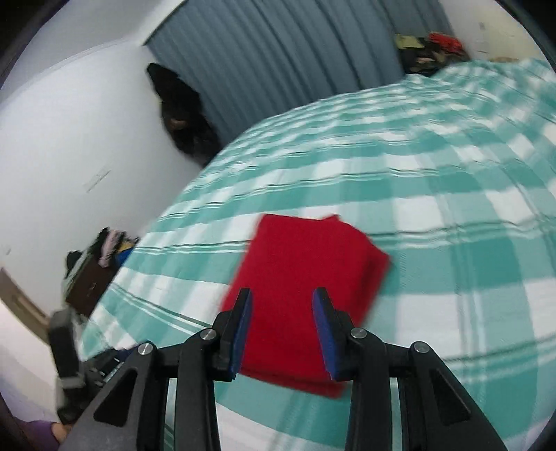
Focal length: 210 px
Does the point at (389, 185) fall at a range of less than 6 inches from the camera?
(A) No (B) Yes
(A) No
Does the point at (192, 276) appear deeper in the image than the point at (410, 224)?
(A) No (B) Yes
(B) Yes
Which has more distance from the camera: the point at (390, 298) or the point at (214, 263)?
(A) the point at (214, 263) (B) the point at (390, 298)
(A) the point at (214, 263)
Which of the two, the point at (333, 205) or the point at (103, 208), is further from the camera?
(A) the point at (103, 208) (B) the point at (333, 205)
(A) the point at (103, 208)
How far do you reckon the point at (192, 276) is from the point at (103, 208)?
(A) 284.5 inches (B) 179.4 inches (C) 71.4 inches (D) 113.2 inches
(C) 71.4 inches
Please compute the straight-line distance between the point at (333, 205) and the point at (214, 263).
(A) 47.0 inches (B) 9.6 inches (C) 27.6 inches (D) 16.3 inches
(B) 9.6 inches
